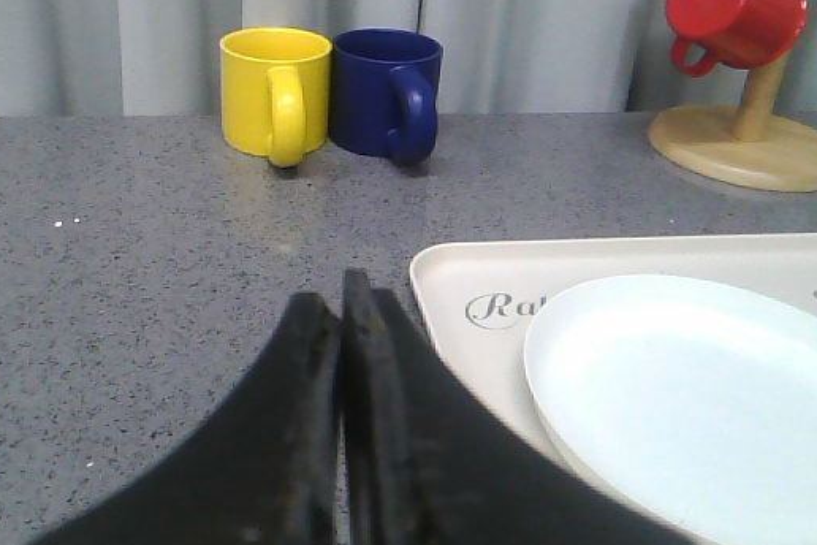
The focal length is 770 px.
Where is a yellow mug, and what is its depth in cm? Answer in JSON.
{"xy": [276, 67], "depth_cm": 57.5}
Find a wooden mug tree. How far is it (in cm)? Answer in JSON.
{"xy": [746, 146], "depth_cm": 63.4}
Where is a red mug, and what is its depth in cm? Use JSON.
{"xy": [733, 7], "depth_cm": 53.3}
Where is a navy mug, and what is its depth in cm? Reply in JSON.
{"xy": [385, 73], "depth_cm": 58.1}
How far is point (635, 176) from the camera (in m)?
0.605
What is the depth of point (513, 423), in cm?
36.3
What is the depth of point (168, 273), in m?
0.464
